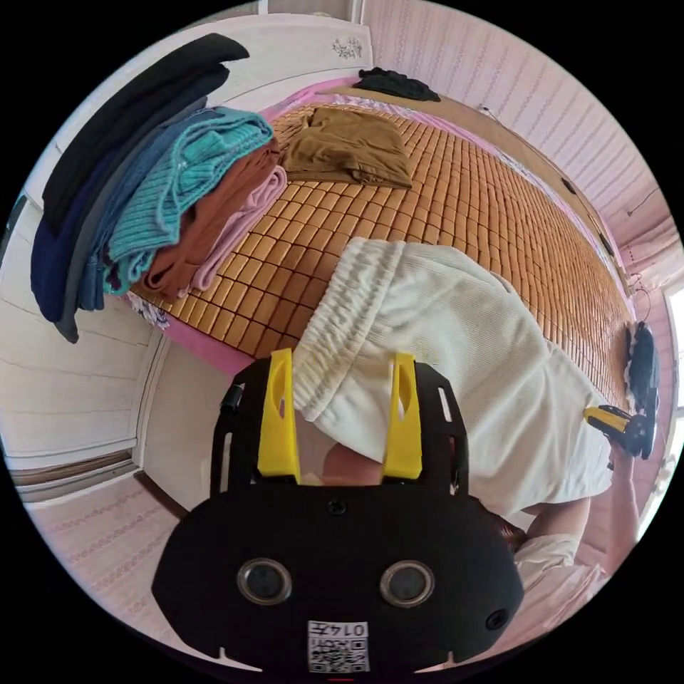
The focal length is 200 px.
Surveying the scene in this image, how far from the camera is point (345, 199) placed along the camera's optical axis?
0.251m

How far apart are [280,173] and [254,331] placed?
0.805 ft

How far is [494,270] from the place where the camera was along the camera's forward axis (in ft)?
0.781

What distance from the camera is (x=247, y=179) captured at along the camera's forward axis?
0.178 metres

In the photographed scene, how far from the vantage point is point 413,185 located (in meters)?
0.266

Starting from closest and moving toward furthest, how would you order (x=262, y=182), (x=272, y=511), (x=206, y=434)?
(x=272, y=511)
(x=262, y=182)
(x=206, y=434)

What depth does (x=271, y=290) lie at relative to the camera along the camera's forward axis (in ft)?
0.732

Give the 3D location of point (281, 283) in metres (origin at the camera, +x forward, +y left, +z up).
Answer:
(0.225, 0.075, 0.077)

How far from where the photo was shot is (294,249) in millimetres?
234

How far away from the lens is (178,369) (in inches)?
26.37

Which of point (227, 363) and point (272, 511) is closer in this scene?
point (272, 511)

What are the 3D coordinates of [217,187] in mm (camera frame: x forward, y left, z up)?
(145, 135, 172)

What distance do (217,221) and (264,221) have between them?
2.91 inches

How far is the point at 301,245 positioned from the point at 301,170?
0.159m

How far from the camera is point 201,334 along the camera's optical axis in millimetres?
214

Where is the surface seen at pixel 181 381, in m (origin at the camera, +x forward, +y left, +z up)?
(0.663, 0.673, -0.136)

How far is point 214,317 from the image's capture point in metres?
0.215

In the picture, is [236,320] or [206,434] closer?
[236,320]

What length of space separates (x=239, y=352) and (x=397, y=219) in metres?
0.272

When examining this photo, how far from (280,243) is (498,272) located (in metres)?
0.319

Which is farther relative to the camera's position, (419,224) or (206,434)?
(206,434)

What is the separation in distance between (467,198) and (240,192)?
0.380m

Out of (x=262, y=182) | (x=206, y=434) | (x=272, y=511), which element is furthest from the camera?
(x=206, y=434)
